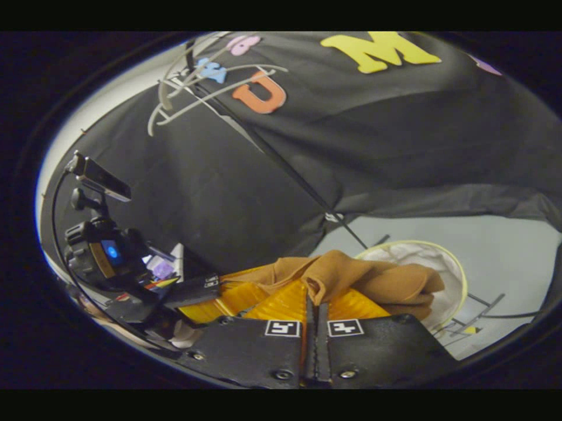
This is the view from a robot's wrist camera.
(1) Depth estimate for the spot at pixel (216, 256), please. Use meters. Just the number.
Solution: 1.245
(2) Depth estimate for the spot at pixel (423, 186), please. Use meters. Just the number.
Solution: 0.733
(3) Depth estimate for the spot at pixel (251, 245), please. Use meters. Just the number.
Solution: 1.362
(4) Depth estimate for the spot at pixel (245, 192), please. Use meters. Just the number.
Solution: 1.078
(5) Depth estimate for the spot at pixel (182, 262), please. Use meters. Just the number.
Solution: 1.021
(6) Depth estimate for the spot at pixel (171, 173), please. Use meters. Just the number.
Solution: 1.022
